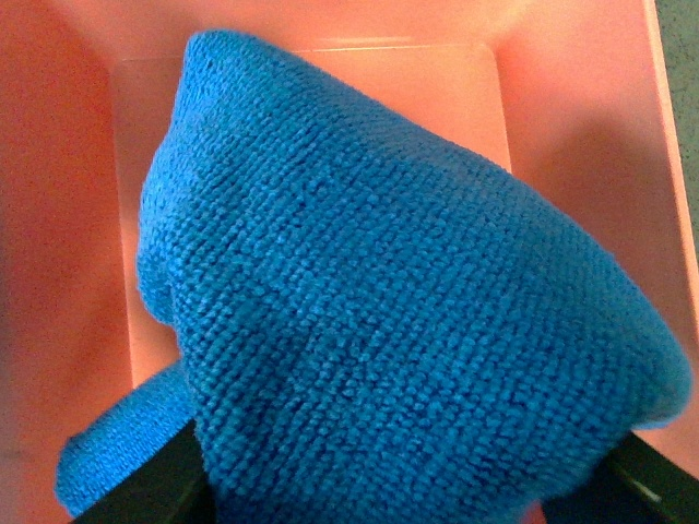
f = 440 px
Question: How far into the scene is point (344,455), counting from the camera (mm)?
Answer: 64mm

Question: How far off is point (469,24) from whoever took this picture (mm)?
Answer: 226mm

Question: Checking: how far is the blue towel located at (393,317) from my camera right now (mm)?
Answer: 67mm

